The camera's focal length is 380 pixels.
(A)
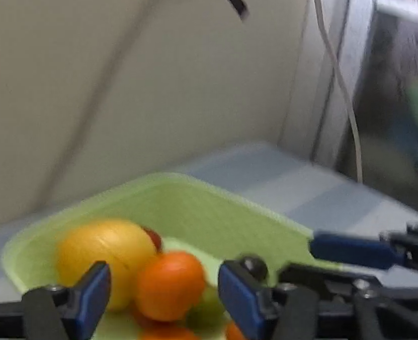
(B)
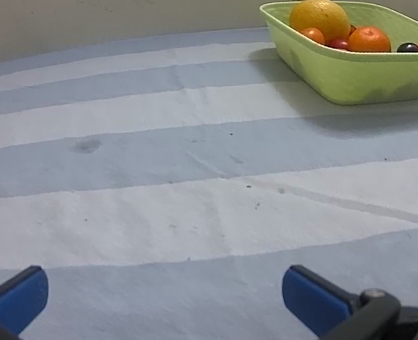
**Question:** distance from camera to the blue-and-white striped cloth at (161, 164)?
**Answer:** About 0.255 m.

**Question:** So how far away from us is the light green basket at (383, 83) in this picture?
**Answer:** About 0.287 m.

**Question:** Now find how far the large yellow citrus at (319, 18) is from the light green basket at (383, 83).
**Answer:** About 0.099 m.

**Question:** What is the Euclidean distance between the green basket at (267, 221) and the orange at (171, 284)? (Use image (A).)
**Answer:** About 0.115 m.

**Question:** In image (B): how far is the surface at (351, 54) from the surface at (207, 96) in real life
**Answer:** About 0.128 m.

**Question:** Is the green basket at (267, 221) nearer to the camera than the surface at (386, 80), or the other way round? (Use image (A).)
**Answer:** The green basket at (267, 221).

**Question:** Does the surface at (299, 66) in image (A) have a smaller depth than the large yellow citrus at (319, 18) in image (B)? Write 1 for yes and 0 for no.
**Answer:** 0

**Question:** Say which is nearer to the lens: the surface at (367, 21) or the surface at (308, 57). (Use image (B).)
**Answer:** The surface at (308, 57).

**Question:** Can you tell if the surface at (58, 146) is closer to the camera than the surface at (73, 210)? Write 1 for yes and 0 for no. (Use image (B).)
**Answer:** 0

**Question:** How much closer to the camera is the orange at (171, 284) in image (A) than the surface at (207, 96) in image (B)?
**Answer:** 0.139 m.

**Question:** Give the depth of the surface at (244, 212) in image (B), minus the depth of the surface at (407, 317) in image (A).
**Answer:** 0.139 m.

